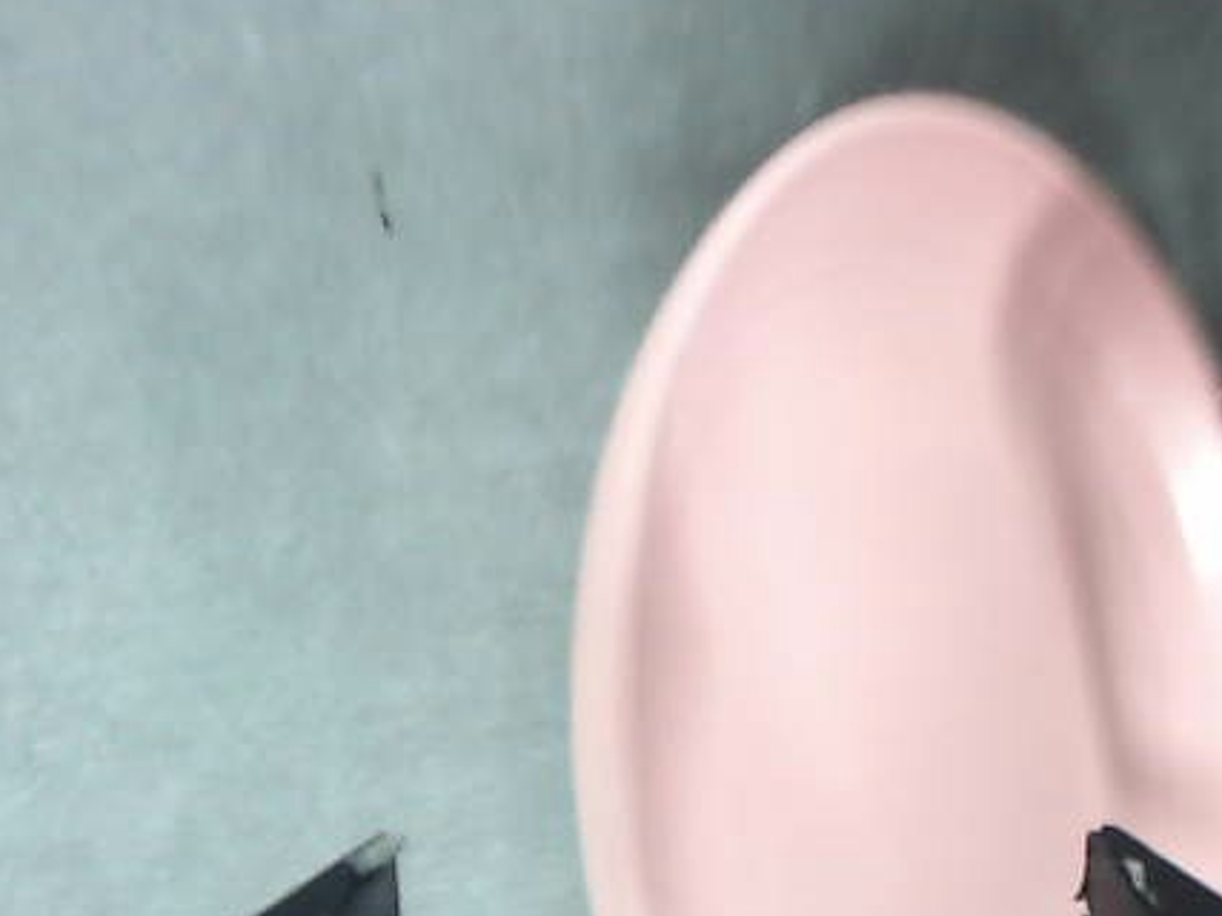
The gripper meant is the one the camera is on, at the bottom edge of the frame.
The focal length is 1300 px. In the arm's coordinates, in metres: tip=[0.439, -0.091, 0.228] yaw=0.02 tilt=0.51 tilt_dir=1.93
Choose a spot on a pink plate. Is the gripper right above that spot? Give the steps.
Pink plate: pixel (925, 674)
Where the gripper would land: (866, 798)
Error right in the image ≈ 0.010 m
Error up in the image ≈ 0.023 m
Image right, in the arm's axes = (cos(yaw), sin(yaw)) = (cos(0.02), sin(0.02)) = (1.000, 0.020)
Image up, in the arm's axes = (-sin(yaw), cos(yaw)) = (-0.020, 1.000)
Move = error right · image right + error up · image up = 0.010 · (1.000, 0.020) + 0.023 · (-0.020, 1.000) = (0.010, 0.023) m
Goal = tip + move = (0.439, -0.091) + (0.010, 0.023) = (0.449, -0.068) m
Distance to move = √(0.010² + 0.023²) = 0.025 m
Lined up (within 0.02 m)? 0.025 ≥ 0.02, so no
